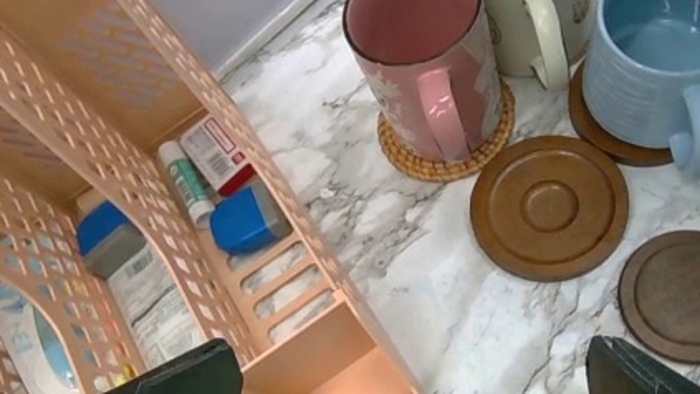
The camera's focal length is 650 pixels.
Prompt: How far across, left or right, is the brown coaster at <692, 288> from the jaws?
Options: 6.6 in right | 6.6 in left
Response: 6.6 in right

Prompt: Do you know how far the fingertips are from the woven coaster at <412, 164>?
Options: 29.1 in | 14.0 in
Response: 14.0 in

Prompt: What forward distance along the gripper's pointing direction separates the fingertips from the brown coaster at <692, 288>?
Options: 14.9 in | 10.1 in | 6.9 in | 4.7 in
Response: 6.9 in

